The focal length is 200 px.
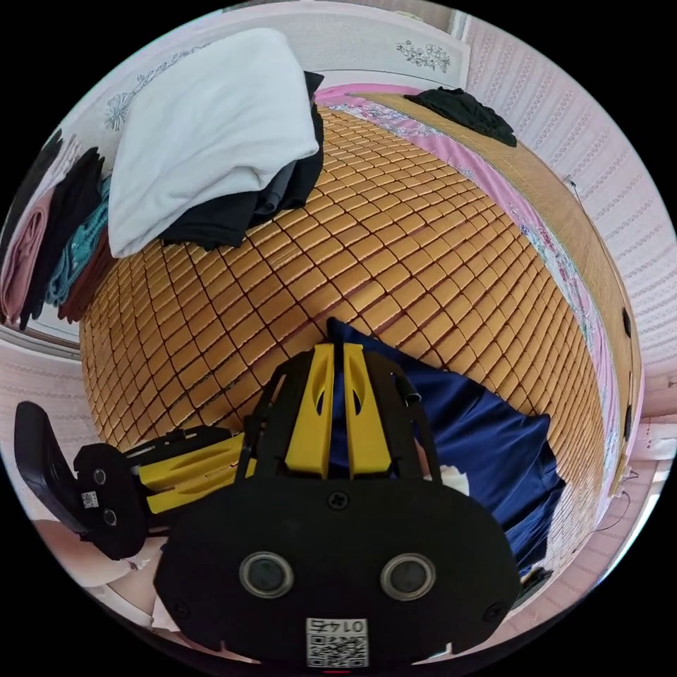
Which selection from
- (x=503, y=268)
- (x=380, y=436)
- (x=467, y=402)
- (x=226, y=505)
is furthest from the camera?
(x=503, y=268)

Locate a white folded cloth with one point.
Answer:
[204,127]

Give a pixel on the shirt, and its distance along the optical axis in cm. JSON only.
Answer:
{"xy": [479, 438], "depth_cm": 16.1}

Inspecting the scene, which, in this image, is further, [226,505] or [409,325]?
[409,325]

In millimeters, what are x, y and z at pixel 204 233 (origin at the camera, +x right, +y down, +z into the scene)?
(-147, -122, 164)

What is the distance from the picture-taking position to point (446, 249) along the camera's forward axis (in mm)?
203

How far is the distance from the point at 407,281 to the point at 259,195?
0.186 metres

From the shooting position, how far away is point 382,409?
75 millimetres

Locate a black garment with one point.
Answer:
(462, 109)

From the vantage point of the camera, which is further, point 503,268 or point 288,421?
point 503,268

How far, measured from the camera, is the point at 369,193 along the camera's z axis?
0.216m

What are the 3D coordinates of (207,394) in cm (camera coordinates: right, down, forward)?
(-13.4, 4.9, 17.0)

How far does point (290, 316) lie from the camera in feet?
0.603

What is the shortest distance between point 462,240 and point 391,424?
0.852 feet

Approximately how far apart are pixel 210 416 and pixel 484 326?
1.015 ft

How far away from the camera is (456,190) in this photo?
229mm

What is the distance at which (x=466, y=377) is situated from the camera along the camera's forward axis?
162 millimetres

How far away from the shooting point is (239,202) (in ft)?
0.520

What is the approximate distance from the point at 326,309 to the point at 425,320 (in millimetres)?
99

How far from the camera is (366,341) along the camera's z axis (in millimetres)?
176
